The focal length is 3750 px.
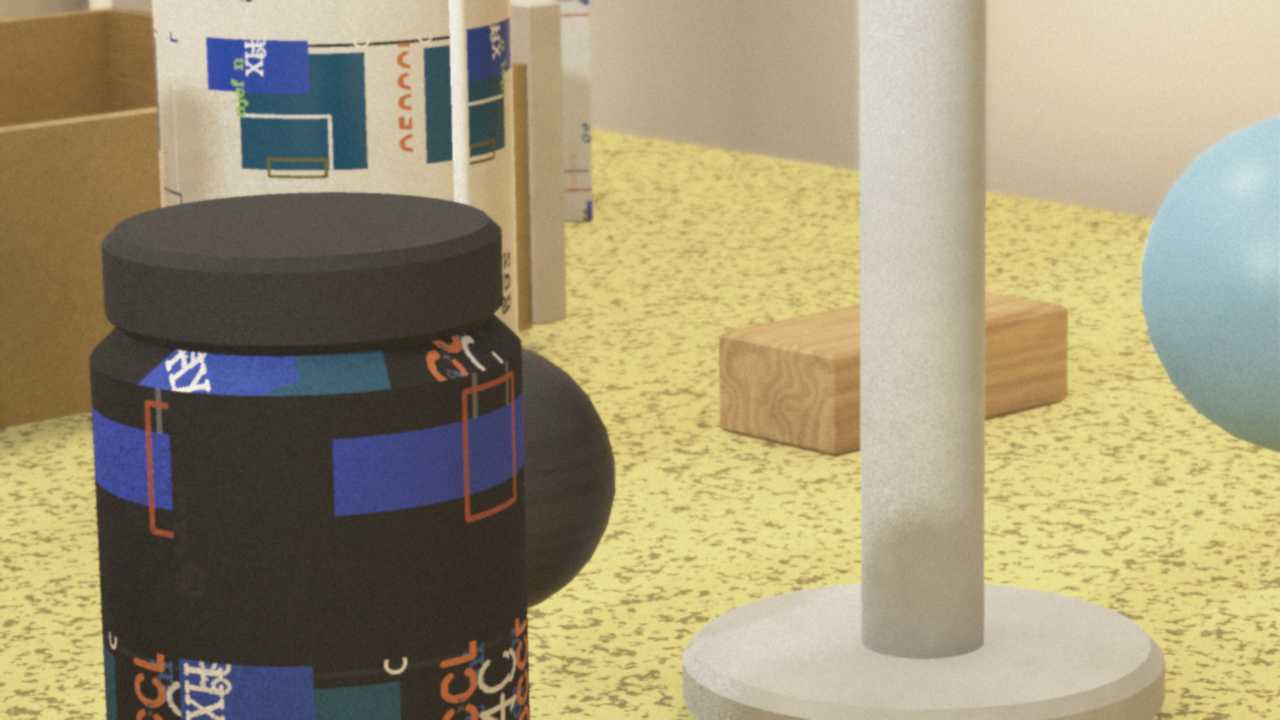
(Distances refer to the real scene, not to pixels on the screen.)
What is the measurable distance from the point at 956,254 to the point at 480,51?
0.611 feet

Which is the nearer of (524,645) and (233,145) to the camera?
(524,645)

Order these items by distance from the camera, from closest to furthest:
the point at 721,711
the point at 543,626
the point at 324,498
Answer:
the point at 324,498 < the point at 721,711 < the point at 543,626

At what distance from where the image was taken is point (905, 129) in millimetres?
754

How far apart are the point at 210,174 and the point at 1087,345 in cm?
34.6

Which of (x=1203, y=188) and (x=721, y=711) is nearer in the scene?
(x=1203, y=188)

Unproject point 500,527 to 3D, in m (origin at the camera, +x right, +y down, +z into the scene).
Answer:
(-0.022, 0.026, 0.580)

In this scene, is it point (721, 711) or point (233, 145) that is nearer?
point (721, 711)

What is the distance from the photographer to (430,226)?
580 millimetres

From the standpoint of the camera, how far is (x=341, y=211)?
0.59 meters

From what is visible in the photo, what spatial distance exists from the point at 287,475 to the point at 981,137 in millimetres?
245

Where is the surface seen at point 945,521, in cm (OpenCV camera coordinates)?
(6.3, 3.3, 77.1)

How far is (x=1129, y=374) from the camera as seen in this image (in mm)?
1106

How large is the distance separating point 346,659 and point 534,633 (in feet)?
0.94

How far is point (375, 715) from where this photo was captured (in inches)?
22.37

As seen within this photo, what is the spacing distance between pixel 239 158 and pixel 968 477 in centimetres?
21.7

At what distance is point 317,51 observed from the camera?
2.905ft

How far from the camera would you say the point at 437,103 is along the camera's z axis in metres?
0.90

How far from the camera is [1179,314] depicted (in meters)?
0.68

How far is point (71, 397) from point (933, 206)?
0.36 m

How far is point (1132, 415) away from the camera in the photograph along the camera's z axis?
105.4cm

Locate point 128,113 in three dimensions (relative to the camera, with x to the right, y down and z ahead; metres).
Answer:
(-0.142, -0.069, 1.042)

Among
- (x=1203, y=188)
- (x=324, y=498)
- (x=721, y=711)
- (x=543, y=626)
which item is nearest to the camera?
(x=324, y=498)
